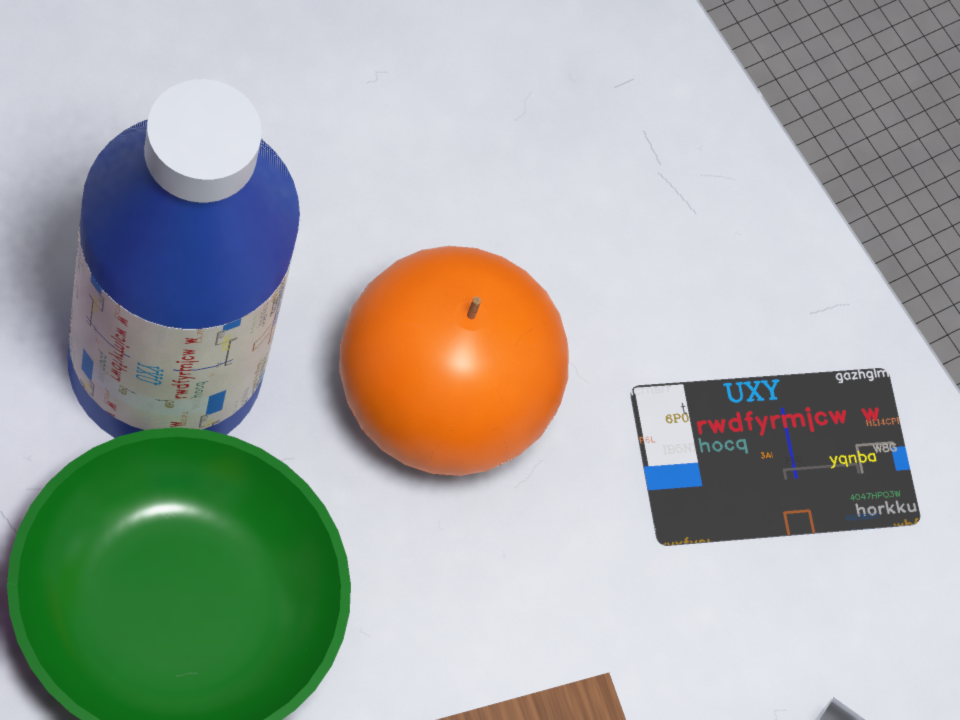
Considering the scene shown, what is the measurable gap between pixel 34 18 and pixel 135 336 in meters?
0.168

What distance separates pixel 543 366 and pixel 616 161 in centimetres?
12.0

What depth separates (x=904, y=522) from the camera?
3.063 ft

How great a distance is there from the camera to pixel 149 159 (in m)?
0.785

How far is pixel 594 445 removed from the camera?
92.8 centimetres

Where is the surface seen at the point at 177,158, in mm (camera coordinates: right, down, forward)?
(-79, -53, 778)

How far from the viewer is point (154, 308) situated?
0.815m

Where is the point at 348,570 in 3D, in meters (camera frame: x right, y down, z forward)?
(-0.039, 0.062, 0.876)

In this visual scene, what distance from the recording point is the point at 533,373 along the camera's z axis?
0.873 metres

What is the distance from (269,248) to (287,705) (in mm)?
136

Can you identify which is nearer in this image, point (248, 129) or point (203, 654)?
point (248, 129)

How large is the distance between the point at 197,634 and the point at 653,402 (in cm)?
16.4

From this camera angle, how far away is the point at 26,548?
2.835ft

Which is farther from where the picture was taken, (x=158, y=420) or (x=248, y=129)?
(x=158, y=420)

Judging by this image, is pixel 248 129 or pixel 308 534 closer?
pixel 248 129

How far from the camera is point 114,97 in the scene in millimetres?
951

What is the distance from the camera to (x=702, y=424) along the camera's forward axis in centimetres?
93.6
